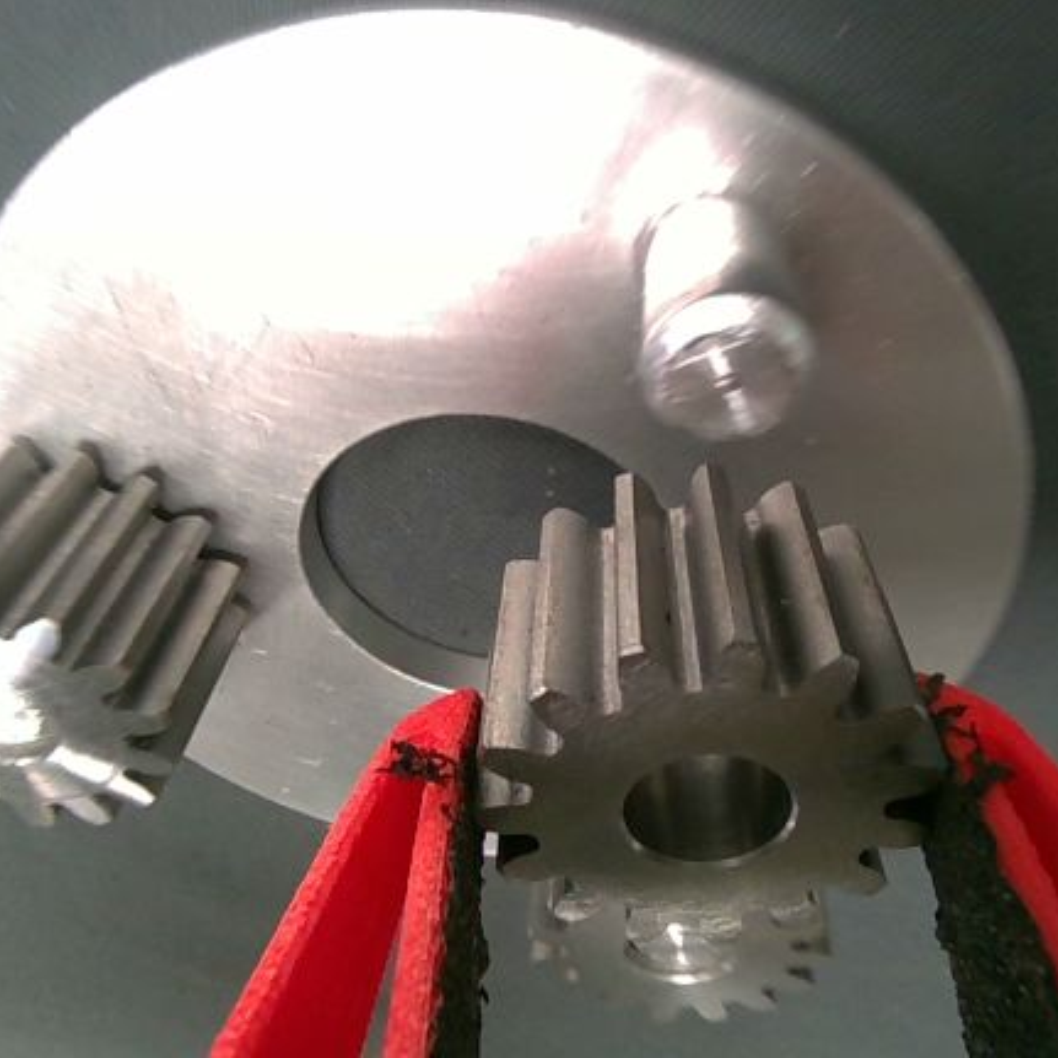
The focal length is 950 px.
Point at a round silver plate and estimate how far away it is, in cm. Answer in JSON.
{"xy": [339, 229], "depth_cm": 9.9}
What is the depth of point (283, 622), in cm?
13.1
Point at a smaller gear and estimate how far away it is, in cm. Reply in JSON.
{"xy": [656, 961], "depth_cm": 11.2}
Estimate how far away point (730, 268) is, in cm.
8.6
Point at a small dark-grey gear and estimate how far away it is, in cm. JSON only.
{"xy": [710, 737], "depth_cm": 7.7}
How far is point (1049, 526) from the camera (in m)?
0.123
